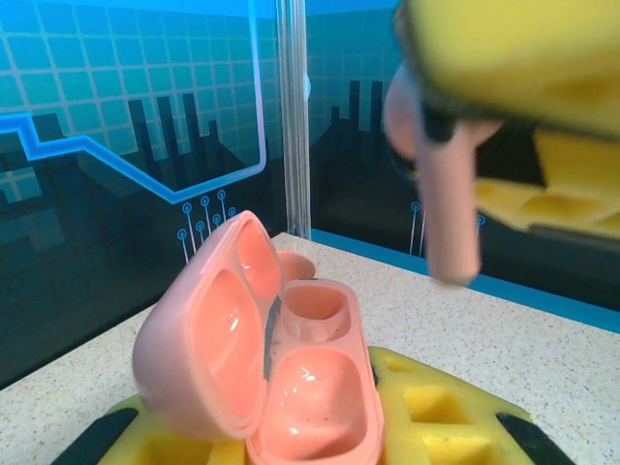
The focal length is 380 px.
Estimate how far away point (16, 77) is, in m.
0.39
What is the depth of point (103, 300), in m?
0.52
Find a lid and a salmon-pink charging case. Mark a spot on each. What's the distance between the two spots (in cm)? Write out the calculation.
Lid: pixel (199, 349), depth ≈ 5.5 cm
Salmon-pink charging case: pixel (255, 358), depth ≈ 7.0 cm
Offset in the image plane ≈ 0.9 cm
Depth offset = 7.0 - 5.5 = 1.5 cm
Straight-line distance = √(offset in the image plane² + depth offset²) = √(0.9² + 1.5²) = 1.7 cm
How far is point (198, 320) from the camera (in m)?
0.06
